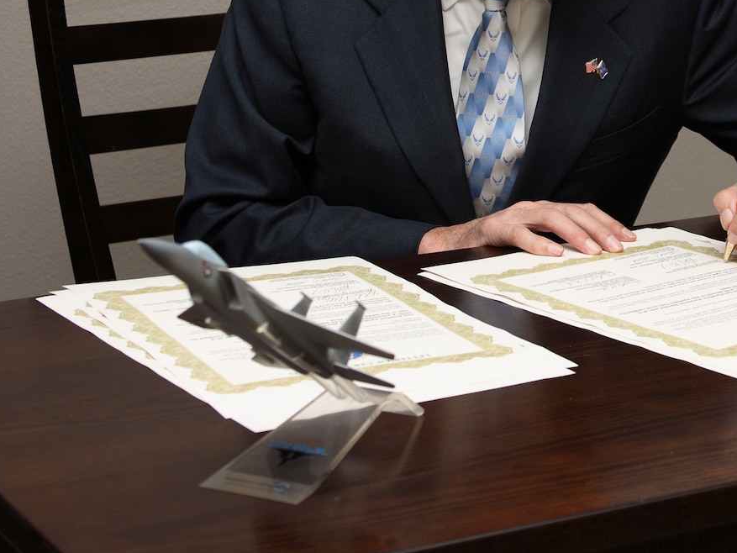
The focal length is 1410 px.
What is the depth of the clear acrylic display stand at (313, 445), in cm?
98.9
